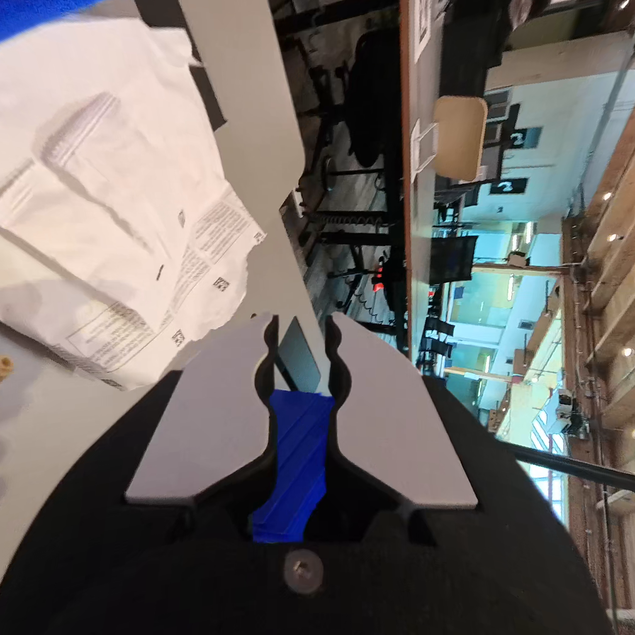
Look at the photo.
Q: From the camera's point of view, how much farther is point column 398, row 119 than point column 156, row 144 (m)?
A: 1.48
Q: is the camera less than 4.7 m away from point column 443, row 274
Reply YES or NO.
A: YES
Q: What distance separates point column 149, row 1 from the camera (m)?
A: 0.25
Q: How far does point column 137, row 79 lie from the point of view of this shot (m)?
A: 0.23
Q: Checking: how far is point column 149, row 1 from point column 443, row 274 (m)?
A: 3.06
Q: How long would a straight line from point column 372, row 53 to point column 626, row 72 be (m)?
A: 6.18
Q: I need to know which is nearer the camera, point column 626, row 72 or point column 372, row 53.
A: point column 372, row 53
